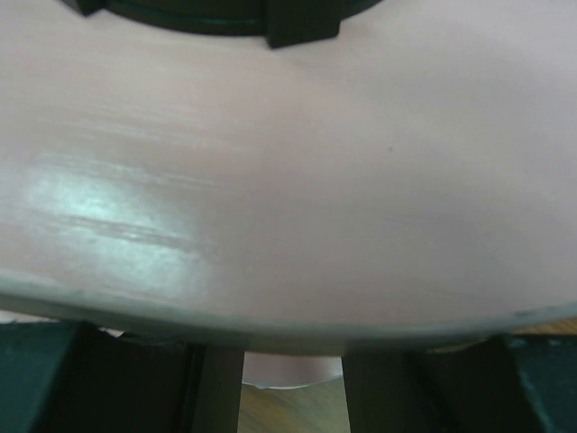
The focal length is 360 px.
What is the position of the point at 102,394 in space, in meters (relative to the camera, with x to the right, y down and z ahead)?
(-0.018, 0.016, 0.032)

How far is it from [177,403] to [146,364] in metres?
0.015

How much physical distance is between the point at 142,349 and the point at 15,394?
12 mm

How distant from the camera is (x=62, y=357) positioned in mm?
32

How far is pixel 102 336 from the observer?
34 millimetres

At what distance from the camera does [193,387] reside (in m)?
0.055

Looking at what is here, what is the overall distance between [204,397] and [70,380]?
0.033 m

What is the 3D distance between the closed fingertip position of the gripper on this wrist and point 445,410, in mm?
115

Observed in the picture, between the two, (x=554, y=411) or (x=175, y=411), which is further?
(x=175, y=411)

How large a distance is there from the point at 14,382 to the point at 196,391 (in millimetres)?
30

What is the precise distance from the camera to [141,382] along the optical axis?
4.0cm

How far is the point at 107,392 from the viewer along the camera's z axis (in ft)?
0.109

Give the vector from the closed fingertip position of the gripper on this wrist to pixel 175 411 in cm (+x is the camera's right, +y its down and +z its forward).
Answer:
(-1.6, 1.0, -9.8)

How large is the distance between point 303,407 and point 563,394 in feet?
1.141

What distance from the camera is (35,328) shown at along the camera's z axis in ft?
0.115

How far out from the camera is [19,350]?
3.3 centimetres

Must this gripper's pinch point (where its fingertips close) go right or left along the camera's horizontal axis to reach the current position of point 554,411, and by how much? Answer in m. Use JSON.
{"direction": "right", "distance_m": 0.023}

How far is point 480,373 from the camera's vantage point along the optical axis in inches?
1.26

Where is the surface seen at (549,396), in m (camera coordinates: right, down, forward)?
(0.022, 0.015, 0.030)

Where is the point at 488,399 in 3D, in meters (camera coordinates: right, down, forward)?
(0.017, 0.015, 0.031)

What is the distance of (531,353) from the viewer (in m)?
0.033
